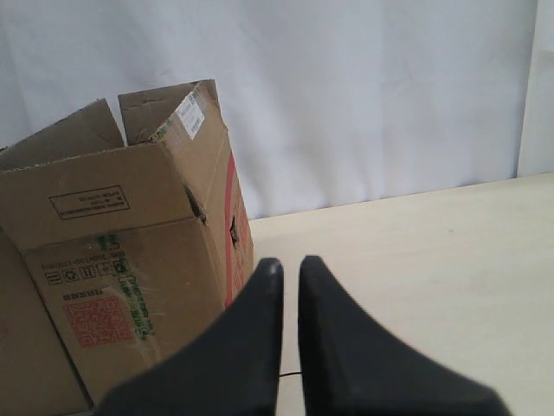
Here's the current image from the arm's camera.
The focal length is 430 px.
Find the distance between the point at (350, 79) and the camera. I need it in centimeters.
61.8 centimeters.
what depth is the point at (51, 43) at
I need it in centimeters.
62.3 centimeters.
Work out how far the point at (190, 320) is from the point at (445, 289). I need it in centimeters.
26.3 centimeters.
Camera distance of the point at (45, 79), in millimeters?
641 millimeters.
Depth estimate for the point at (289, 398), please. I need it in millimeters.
366 millimeters.
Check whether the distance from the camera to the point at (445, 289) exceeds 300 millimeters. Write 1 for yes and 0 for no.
1
